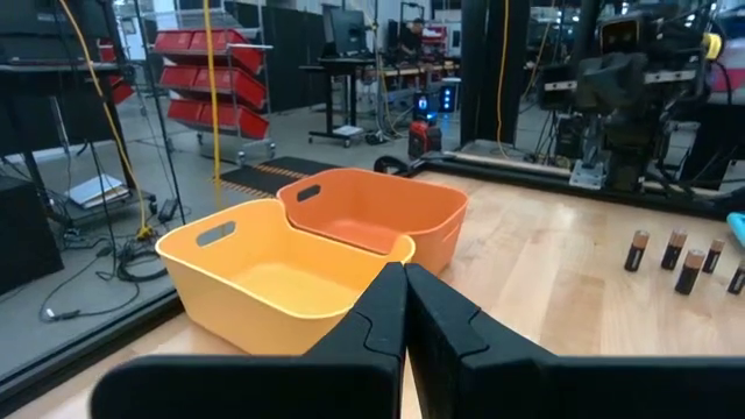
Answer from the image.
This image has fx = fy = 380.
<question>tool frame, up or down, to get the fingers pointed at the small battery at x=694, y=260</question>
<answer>down</answer>
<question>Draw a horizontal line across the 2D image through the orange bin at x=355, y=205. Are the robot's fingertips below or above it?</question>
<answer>below</answer>
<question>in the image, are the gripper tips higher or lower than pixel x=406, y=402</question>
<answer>higher</answer>
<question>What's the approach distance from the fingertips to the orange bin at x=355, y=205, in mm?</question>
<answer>410 mm</answer>
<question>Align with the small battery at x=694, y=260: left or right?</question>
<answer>right</answer>
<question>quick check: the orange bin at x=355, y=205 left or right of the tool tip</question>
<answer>left</answer>
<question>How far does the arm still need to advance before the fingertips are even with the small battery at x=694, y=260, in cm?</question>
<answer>25.2 cm</answer>
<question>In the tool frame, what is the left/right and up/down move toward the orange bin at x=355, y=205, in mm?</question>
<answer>left 40 mm; down 116 mm</answer>
